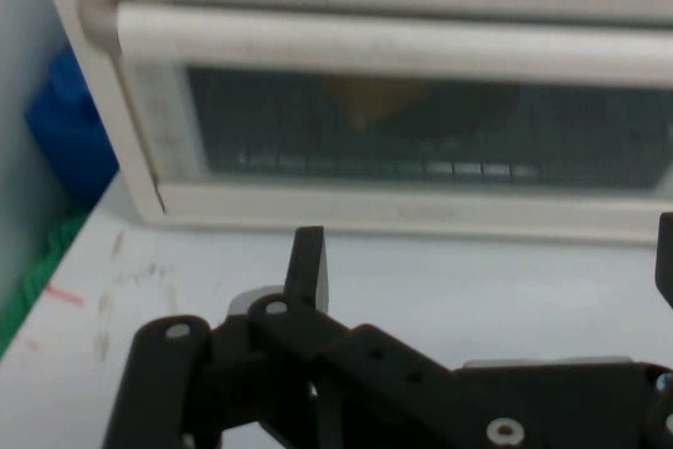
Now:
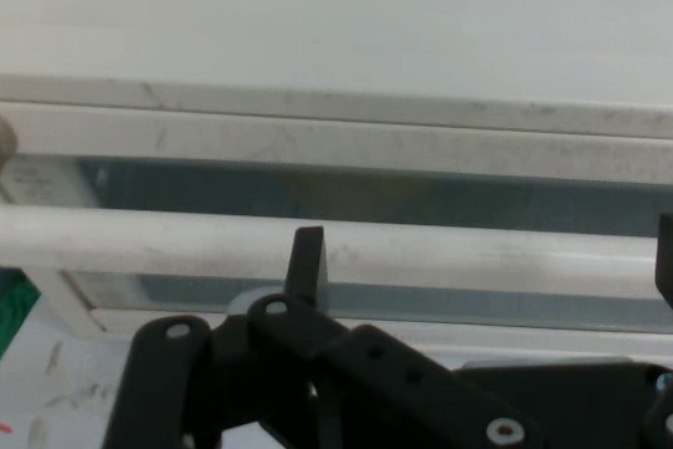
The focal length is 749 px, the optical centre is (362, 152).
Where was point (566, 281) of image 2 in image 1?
[546, 68]
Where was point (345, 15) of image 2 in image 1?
out of view
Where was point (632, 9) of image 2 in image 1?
out of view
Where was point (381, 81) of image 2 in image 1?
out of view
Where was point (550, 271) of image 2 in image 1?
[534, 60]
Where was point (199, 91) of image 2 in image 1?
out of view
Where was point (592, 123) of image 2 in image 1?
out of view
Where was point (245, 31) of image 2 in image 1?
out of view
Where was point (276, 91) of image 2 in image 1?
out of view
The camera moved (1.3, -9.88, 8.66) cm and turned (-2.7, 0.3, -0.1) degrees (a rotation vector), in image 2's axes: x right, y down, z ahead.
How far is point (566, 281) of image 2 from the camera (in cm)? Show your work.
Same point in image 1: (546, 68)
Lens distortion: small
Corrected for the turn = (546, 68) rotated by (2.7, -0.3, 0.1) degrees = (543, 32)
Disparity in y = 32 - 281 = -249 px
Pixels from centre = 32 - 152 = -120 px
Depth = (focal length * move down - pixels from centre * move ahead) / disparity = (749 * (-9.88) - (-120) * 8.66) / (-249) = (-7400.12 - (-1039.2)) / (-249) = -6360.92 / (-249) = 25.5 cm
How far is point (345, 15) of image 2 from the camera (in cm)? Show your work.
Same point in image 1: out of view, so can't triangulate
Depth ≈ 28.0 cm
